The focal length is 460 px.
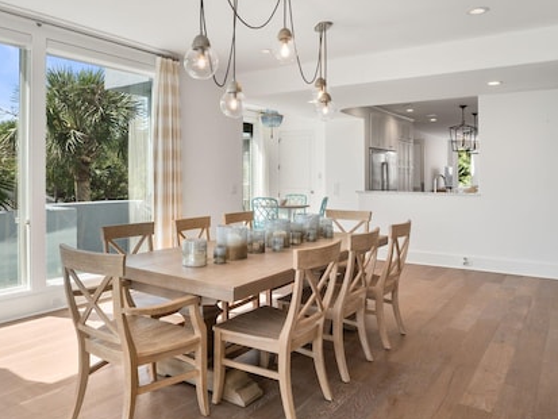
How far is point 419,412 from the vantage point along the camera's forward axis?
256cm

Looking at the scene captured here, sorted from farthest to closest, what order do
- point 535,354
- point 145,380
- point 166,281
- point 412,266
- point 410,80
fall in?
1. point 412,266
2. point 410,80
3. point 535,354
4. point 145,380
5. point 166,281

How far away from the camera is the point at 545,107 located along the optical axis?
19.5 feet

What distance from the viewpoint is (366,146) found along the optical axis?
7.92m

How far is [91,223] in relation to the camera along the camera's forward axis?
14.5 ft

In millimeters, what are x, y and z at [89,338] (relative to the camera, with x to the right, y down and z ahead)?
(-959, 652, 2242)

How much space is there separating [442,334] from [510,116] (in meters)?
3.60

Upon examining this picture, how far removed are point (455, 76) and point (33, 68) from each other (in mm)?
4216

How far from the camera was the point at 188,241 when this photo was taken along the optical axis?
2522 mm

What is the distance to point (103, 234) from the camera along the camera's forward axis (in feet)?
9.99

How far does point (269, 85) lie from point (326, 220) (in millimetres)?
2688

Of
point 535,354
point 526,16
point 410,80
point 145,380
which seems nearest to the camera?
point 145,380

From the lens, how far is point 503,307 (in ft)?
15.1

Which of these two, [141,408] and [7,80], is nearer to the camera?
[141,408]

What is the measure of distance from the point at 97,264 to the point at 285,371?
1063mm

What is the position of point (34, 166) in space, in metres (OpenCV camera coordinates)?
(-2.19, -0.38, 3.84)

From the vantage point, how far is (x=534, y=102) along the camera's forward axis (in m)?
5.98

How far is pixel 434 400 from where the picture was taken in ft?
8.85

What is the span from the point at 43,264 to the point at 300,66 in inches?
143

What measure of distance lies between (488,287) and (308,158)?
4686 millimetres

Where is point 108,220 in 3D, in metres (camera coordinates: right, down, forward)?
(-1.79, 0.12, 4.61)

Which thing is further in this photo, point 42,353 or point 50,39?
point 50,39

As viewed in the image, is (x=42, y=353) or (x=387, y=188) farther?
(x=387, y=188)
